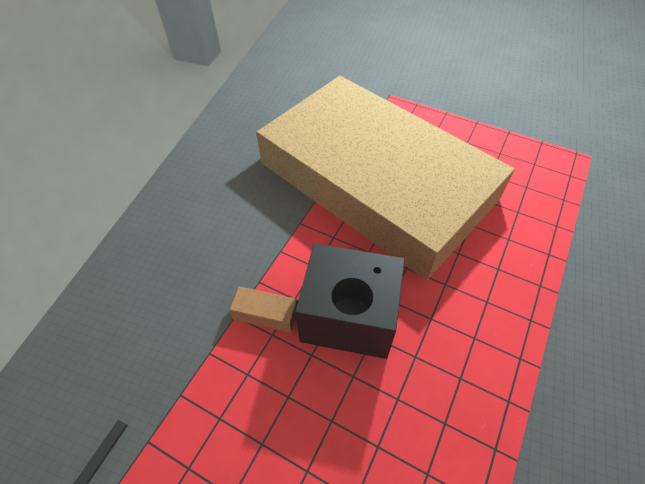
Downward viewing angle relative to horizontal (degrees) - 55°
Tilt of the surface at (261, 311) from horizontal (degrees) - 1°
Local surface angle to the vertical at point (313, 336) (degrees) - 0°
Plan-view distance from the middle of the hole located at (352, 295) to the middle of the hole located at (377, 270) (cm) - 3.3 cm
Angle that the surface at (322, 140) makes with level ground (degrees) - 0°
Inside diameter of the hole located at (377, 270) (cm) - 0.7 cm
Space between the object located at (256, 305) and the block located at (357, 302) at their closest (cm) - 0.9 cm
